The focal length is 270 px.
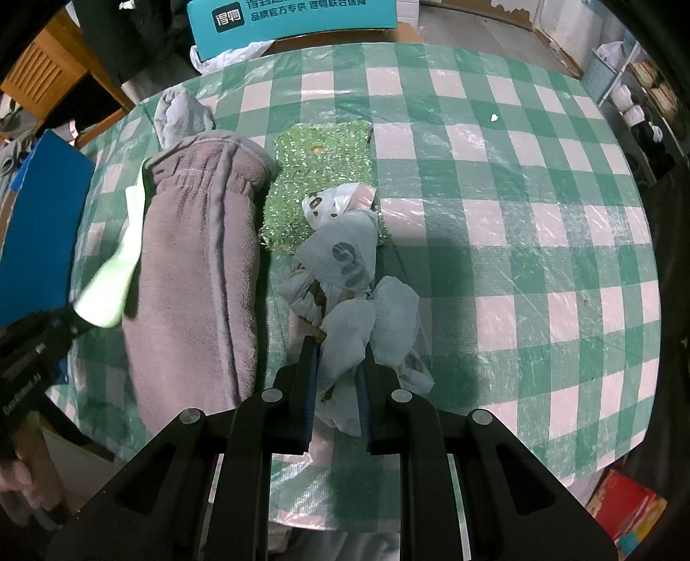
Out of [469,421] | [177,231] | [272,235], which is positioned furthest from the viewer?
[272,235]

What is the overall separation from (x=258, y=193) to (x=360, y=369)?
132 millimetres

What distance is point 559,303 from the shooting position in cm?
13.8

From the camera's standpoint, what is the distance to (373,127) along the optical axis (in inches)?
7.25

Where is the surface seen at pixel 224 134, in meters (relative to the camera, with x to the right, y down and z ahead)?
(-0.069, -0.090, 0.139)

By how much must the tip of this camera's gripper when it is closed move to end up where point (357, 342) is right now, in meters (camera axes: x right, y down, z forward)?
(0.008, -0.010, -0.022)

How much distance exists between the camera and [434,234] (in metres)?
0.165

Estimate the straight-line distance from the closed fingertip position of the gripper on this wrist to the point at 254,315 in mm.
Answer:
54

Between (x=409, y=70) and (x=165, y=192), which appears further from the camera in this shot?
(x=409, y=70)

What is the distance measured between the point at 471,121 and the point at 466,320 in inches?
6.41

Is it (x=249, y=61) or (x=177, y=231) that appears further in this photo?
(x=249, y=61)

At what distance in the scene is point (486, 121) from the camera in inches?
6.69

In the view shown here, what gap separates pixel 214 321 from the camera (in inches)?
5.43

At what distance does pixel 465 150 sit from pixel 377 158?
0.237 ft

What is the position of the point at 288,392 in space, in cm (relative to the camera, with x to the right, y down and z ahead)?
(-1.5, 3.7, 8.1)

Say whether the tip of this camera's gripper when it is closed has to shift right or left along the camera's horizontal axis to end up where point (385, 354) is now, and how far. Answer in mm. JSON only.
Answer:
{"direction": "right", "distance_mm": 22}

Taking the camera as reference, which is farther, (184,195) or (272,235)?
(272,235)

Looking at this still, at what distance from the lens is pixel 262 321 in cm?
16.5

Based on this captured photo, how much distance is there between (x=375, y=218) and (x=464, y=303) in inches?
3.03

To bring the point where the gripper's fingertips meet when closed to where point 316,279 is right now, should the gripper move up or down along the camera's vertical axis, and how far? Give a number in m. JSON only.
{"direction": "up", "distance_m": 0.036}

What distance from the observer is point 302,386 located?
0.083 metres

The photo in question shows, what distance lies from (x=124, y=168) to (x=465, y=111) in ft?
1.114

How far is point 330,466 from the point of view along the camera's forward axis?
129mm

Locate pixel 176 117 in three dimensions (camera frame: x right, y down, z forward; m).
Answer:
(-0.132, -0.135, 0.163)

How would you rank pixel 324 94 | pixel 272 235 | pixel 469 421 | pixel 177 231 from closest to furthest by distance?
pixel 469 421 → pixel 177 231 → pixel 272 235 → pixel 324 94

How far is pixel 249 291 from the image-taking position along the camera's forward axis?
0.147m

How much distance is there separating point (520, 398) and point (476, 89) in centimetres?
25.5
